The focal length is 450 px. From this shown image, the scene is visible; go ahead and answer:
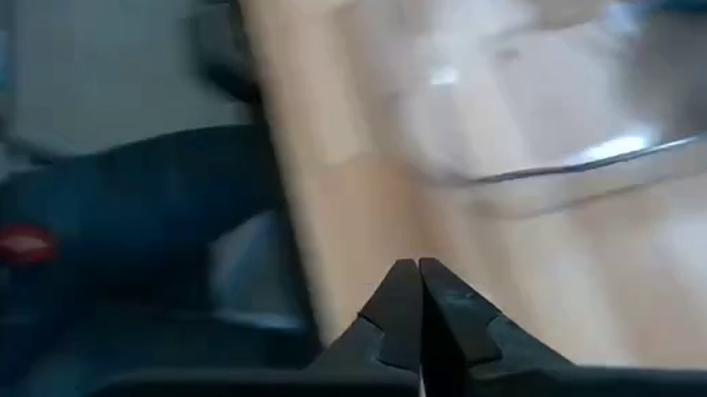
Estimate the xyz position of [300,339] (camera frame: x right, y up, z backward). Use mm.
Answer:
(-30, -81, -260)

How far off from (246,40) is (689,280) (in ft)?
1.001

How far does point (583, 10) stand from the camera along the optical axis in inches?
9.56

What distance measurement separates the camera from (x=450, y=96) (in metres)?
0.261

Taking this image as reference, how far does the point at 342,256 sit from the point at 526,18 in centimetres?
17.3

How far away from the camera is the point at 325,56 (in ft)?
0.990

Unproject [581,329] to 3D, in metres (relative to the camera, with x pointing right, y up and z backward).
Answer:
(0.108, -0.062, -0.208)

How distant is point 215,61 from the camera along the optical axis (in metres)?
0.277

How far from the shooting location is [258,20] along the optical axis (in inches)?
13.10

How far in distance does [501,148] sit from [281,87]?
0.504 feet

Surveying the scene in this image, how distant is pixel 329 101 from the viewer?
29.2cm

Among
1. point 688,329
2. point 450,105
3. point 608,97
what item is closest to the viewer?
point 688,329

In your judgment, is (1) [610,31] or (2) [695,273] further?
(1) [610,31]

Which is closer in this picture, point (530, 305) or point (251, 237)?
point (530, 305)

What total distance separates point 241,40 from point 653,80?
0.251 meters

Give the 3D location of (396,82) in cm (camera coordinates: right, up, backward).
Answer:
(2.7, 7.1, -27.7)

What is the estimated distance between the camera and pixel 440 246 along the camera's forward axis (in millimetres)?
243

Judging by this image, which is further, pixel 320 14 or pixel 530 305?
pixel 320 14

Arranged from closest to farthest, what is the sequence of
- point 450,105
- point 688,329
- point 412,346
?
1. point 412,346
2. point 688,329
3. point 450,105

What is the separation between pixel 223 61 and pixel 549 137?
0.197m

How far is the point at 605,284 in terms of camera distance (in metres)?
0.209

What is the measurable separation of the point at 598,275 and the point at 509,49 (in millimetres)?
133

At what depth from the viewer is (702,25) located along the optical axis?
0.716 feet
